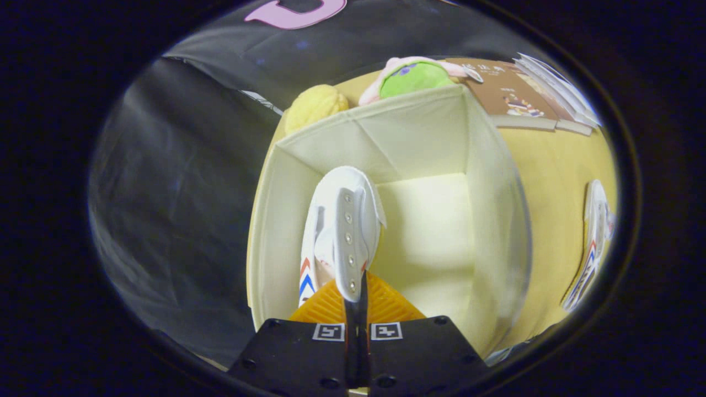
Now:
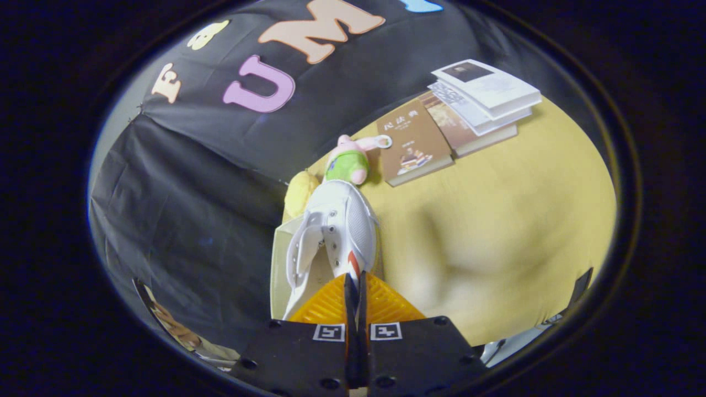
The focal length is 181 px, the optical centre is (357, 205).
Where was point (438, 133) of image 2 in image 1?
[539, 97]
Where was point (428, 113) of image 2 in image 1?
[518, 76]
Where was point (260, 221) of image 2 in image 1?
[233, 152]
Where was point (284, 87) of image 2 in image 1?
[330, 4]
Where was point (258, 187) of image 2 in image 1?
[241, 111]
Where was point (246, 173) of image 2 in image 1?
[231, 93]
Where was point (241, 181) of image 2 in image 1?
[222, 102]
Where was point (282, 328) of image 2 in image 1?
on the gripper
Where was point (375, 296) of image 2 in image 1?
on the gripper
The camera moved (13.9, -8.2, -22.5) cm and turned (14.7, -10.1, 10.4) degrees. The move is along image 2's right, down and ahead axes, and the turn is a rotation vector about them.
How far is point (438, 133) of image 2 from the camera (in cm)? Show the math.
In image 1: (539, 97)
Lens distortion: too large to triangulate
Estimated depth ≈ 35.2 cm
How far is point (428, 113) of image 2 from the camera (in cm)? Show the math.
In image 1: (518, 76)
Lens distortion: too large to triangulate
Estimated depth ≈ 39.9 cm
